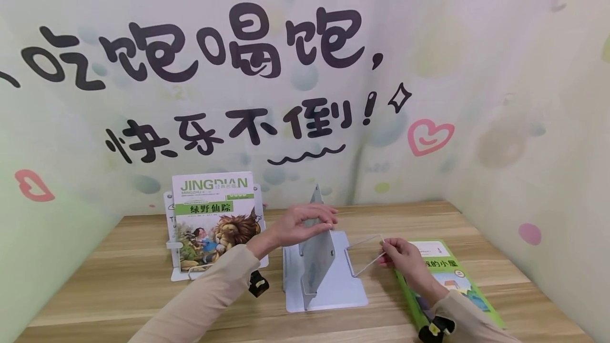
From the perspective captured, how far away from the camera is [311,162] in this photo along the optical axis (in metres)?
0.600

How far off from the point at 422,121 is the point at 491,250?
1.323ft

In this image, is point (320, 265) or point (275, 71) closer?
point (320, 265)

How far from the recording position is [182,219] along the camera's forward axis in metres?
0.495

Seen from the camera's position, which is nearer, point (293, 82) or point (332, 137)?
point (293, 82)

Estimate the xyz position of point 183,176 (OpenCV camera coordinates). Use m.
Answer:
(-0.264, 0.013, 0.489)

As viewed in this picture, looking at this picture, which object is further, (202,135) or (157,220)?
(157,220)

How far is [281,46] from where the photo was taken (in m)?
0.433

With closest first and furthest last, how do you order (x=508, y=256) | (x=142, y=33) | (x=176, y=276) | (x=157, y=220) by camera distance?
(x=142, y=33), (x=176, y=276), (x=508, y=256), (x=157, y=220)

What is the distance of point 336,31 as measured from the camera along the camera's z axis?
426 mm

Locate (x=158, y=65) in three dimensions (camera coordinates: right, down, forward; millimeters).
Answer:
(-275, -219, 425)

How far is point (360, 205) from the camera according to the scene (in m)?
0.736

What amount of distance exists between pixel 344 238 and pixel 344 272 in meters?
0.102

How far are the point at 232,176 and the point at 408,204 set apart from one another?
55.5cm

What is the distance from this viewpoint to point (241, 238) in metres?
0.507

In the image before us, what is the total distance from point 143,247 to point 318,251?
445 mm

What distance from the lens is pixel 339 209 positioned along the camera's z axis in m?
0.723

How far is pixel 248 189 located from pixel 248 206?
41 mm

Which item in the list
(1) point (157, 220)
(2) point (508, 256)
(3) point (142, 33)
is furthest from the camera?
(1) point (157, 220)

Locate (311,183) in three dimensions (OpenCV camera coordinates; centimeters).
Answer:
(1.6, 3.7, 65.0)

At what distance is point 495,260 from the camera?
553 mm

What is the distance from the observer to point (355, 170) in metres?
0.650

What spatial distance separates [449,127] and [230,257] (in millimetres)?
619
